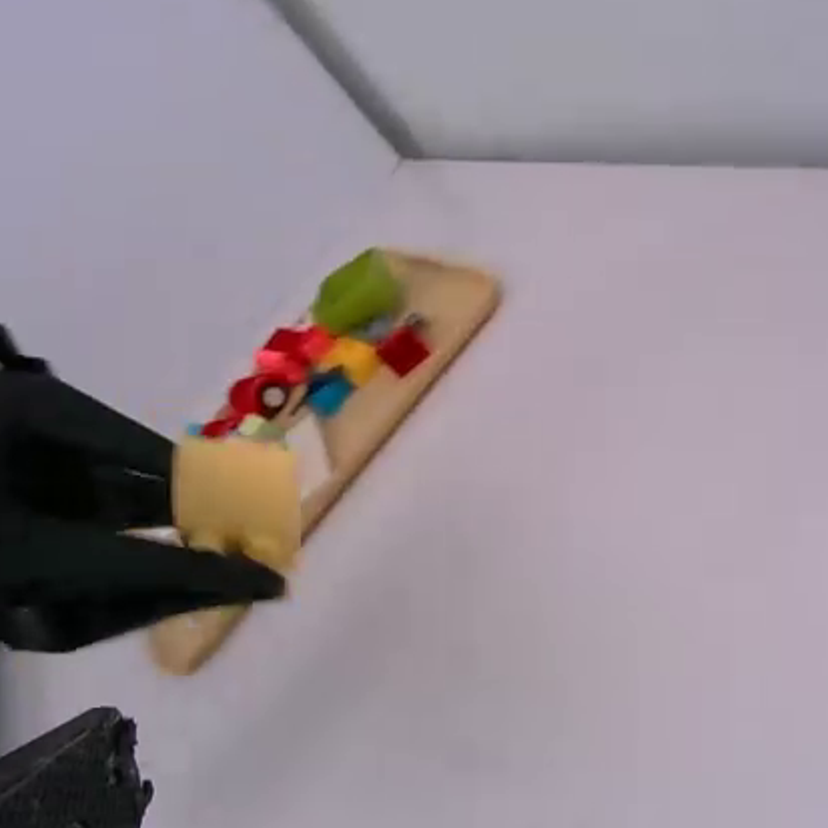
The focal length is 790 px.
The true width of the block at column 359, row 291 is 7.6 centimeters.
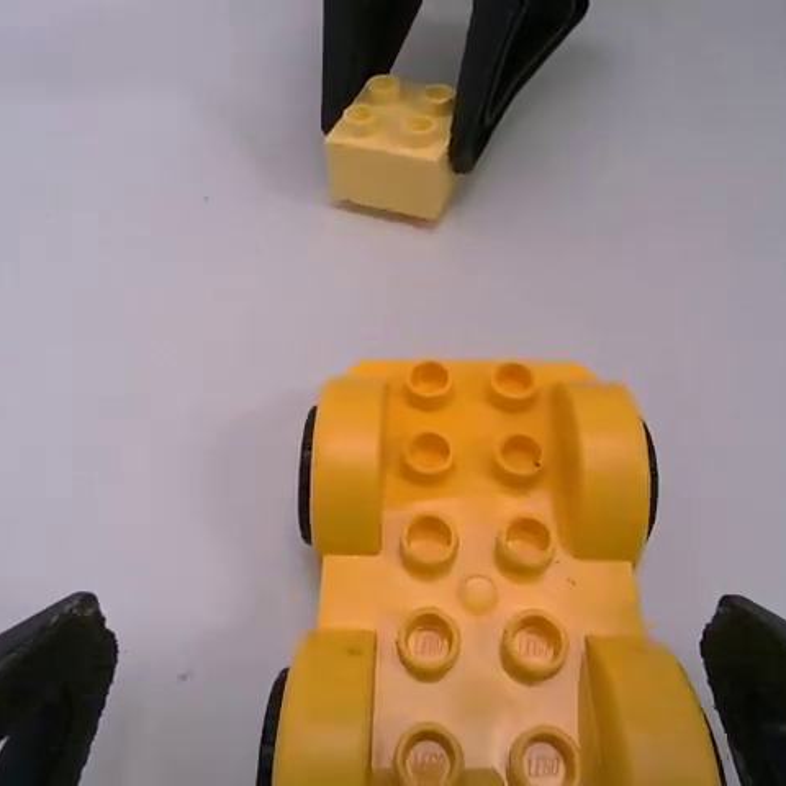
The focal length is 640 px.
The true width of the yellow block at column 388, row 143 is 3.3 centimeters.
